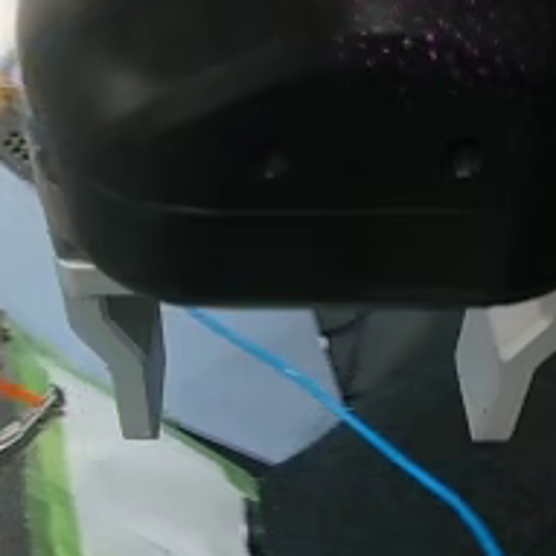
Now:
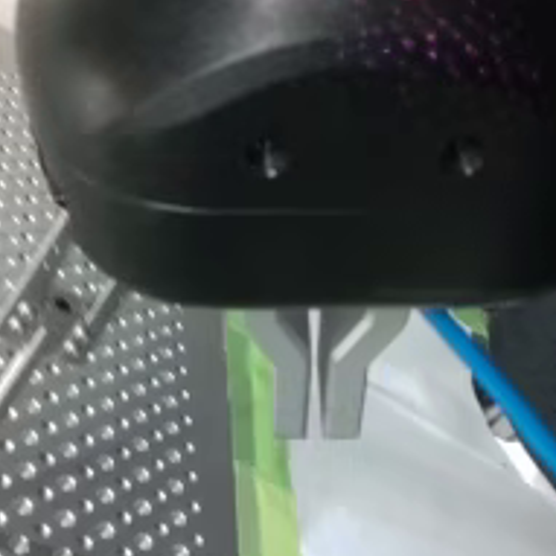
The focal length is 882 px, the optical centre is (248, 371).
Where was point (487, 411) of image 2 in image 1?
out of view
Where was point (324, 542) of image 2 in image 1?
out of view
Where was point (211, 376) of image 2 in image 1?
[14, 546]
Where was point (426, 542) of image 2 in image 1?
out of view
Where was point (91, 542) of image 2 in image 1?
out of view
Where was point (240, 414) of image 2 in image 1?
out of view
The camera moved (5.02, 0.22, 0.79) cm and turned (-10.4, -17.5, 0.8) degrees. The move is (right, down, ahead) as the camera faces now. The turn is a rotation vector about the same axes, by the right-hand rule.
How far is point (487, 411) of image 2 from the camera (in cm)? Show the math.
In image 1: out of view, so can't triangulate
Estimated depth: about 78.4 cm
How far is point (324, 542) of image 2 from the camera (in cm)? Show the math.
In image 1: out of view, so can't triangulate
Estimated depth: about 49.4 cm
